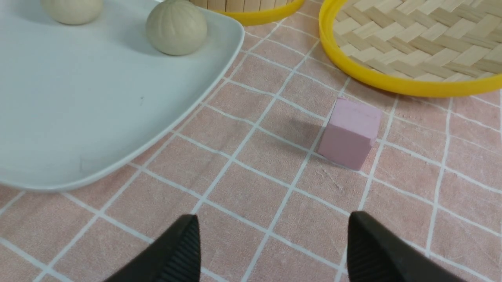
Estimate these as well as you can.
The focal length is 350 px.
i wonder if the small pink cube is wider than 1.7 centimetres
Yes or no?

Yes.

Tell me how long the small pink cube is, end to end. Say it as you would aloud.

Five centimetres.

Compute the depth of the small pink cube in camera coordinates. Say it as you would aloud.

Twenty-five centimetres.

